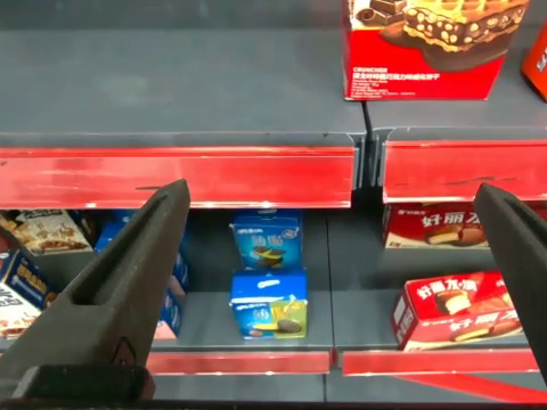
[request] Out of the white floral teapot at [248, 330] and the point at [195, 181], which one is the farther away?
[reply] no white floral teapot in view
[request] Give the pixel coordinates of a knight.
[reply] not in view
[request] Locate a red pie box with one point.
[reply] [454, 313]
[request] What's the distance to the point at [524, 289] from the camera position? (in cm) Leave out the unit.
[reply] 9.0
